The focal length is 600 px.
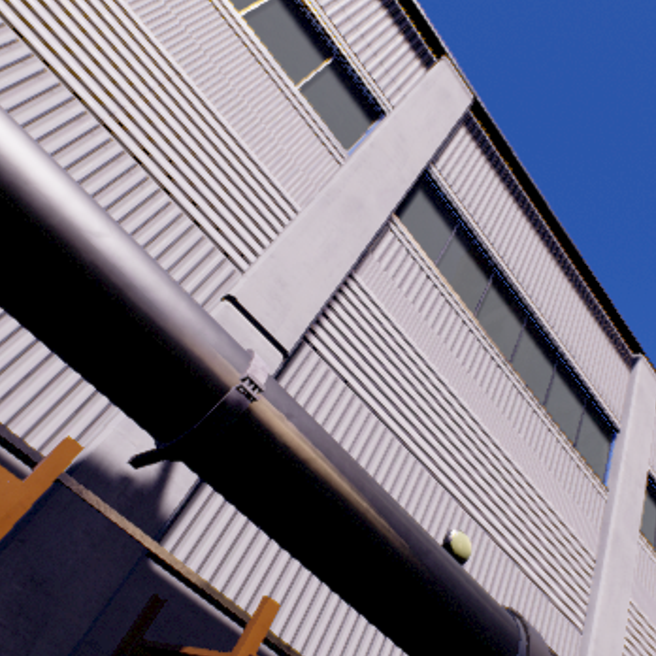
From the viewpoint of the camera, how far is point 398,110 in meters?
9.93

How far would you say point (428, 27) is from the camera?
11296mm

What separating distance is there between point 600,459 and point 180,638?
30.1 feet

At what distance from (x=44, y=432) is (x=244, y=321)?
2.27 metres

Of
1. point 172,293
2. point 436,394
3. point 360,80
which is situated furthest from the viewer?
point 360,80

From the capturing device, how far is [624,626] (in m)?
9.88

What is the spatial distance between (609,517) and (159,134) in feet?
32.4

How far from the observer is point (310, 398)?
24.0ft

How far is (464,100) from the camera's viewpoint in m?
11.4

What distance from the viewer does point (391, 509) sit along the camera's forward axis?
5535 mm

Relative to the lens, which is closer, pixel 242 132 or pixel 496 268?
pixel 242 132

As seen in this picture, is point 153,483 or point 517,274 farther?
point 517,274

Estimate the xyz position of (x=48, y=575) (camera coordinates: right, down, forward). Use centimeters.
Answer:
(-219, 197, 492)

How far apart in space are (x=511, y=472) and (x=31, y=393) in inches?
277

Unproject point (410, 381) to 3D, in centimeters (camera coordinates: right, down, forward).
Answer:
(120, 78, 853)

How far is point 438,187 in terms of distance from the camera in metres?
10.5

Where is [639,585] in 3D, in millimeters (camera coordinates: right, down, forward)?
(6121, 5037, 10997)

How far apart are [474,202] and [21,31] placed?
7.33 m

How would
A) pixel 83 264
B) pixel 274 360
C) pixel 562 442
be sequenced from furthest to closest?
pixel 562 442 → pixel 274 360 → pixel 83 264

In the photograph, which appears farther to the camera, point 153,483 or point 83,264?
point 153,483

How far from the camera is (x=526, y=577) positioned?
891 cm

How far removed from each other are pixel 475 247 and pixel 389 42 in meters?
3.85

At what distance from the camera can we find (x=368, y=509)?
209 inches
